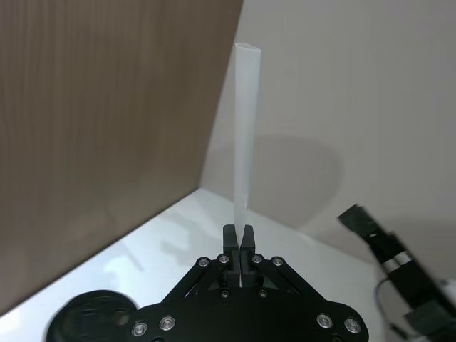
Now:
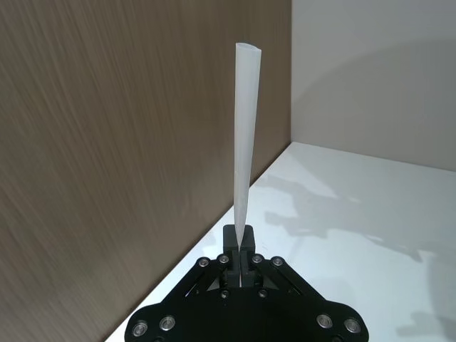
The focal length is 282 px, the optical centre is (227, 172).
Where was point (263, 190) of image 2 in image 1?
[165, 222]
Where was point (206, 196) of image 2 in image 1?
[113, 215]
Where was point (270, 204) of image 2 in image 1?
[168, 236]
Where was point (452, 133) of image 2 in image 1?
[313, 208]
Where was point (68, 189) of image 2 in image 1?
out of view
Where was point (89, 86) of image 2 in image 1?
[46, 98]
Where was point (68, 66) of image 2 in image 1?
[34, 78]
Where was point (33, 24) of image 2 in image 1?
[20, 42]
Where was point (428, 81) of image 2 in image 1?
[303, 167]
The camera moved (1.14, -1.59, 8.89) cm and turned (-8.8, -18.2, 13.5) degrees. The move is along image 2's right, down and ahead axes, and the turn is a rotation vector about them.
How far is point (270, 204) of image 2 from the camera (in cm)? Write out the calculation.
Match in image 1: (168, 236)
Lens distortion: small
With the camera's turn undone = (168, 236) rotated by (8.8, 18.2, -13.5) degrees = (269, 192)
Parallax in y = 192 - 204 = -12 px
Pixels from centre = 192 - 172 = 20 px
Depth = (focal length · move down - pixels from centre · move ahead) / parallax = (282 · (-1.59) - 20 · 8.89) / (-12) = (-448.38 - 177.8) / (-12) = -626.18 / (-12) = 52.2 cm
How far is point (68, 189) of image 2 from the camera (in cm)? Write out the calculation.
Match in image 1: out of view, so can't triangulate
Depth by eye ≈ 26.8 cm
